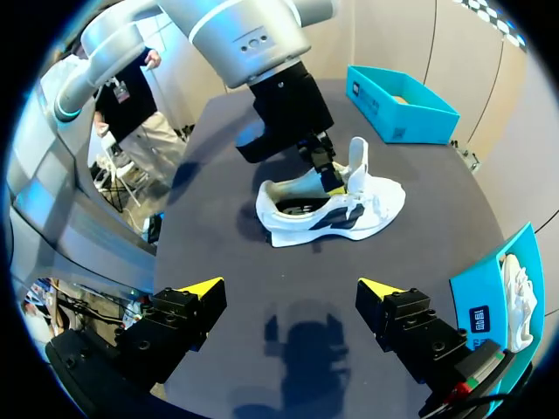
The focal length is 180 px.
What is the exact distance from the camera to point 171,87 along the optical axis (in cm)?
140.4

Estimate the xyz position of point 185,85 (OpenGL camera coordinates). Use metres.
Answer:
(-1.211, 1.472, -1.455)

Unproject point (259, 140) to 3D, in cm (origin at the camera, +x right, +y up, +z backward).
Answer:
(-3.3, 7.9, -18.1)

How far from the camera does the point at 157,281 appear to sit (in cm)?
31.6

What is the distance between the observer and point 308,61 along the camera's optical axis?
1.225m

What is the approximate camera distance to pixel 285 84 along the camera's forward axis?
13.7 centimetres

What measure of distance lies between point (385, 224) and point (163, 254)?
48.9 centimetres

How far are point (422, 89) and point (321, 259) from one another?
775 mm

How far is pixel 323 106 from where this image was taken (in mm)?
159

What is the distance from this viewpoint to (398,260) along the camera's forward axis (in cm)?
30.4

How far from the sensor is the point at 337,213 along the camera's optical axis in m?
0.284

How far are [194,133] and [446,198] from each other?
866 mm

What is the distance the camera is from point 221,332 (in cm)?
26.6

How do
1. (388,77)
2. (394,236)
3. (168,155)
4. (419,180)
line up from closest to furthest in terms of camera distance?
1. (394,236)
2. (419,180)
3. (388,77)
4. (168,155)

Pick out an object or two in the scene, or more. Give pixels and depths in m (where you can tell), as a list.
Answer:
- tongue (358, 159)
- shoe (371, 205): 0.300 m

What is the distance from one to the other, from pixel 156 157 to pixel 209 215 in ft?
3.894

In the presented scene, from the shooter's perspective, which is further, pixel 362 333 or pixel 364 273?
pixel 364 273

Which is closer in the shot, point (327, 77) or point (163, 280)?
point (163, 280)
